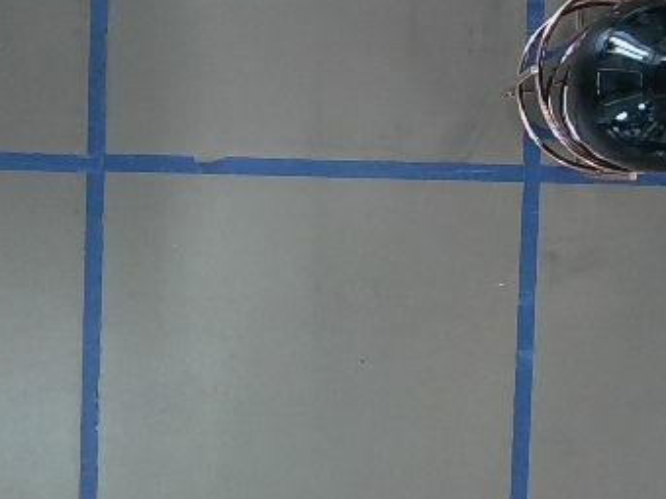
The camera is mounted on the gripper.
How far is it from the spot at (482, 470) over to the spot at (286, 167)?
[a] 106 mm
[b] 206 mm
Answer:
b
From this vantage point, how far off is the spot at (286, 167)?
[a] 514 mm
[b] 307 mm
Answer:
a
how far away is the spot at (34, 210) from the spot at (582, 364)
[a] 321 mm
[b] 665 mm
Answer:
a
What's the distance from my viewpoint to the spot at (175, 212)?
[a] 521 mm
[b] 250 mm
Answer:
a
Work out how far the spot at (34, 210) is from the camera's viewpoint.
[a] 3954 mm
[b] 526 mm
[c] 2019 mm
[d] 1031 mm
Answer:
b
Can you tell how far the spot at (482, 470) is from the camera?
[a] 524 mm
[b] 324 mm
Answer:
a
